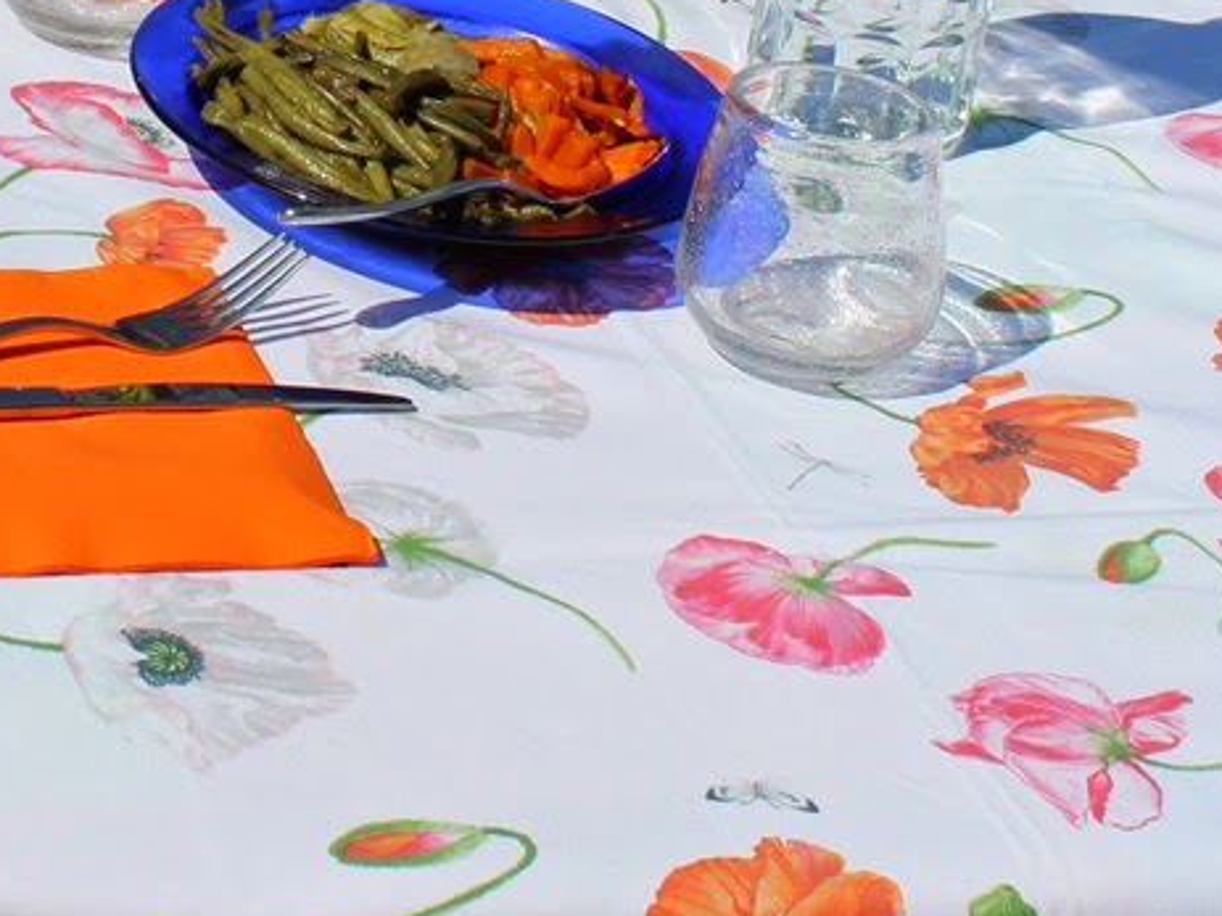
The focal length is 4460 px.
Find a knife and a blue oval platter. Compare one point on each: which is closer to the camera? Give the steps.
Knife: pixel (25, 402), depth ≈ 132.0 cm
Blue oval platter: pixel (471, 17), depth ≈ 153.2 cm
Depths: 132.0 < 153.2
Closer to the camera: knife
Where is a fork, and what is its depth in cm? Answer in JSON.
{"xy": [130, 331], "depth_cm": 136.6}
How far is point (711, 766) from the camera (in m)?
1.219
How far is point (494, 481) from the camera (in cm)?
132.4
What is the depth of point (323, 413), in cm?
134.8
